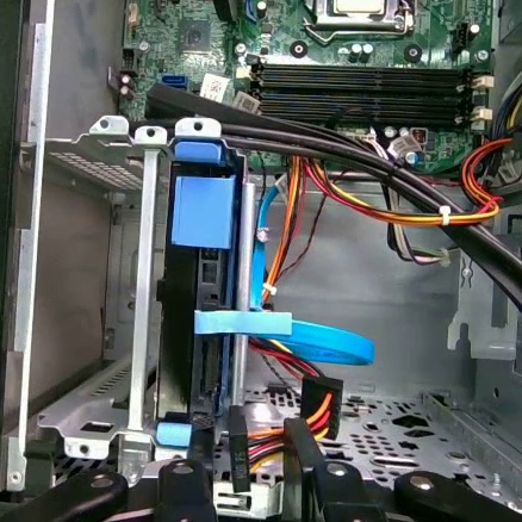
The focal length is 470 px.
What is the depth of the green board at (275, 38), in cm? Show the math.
Physical size ≈ 24.6 cm
Edges: (124, 38), (491, 38)
Size in the image = 491 - 124 = 367 px
Distance from the camera = focal length × physical size / size in the image = 470 × 24.6 / 367 = 31.5 cm
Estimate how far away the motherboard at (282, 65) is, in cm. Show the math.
Physical size ≈ 24.3 cm
Edges: (123, 65), (491, 65)
Size in the image = 491 - 123 = 368 px
Distance from the camera = focal length × physical size / size in the image = 470 × 24.3 / 368 = 31.0 cm
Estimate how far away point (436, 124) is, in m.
0.30
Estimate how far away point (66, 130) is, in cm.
23.9
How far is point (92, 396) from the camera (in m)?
0.22
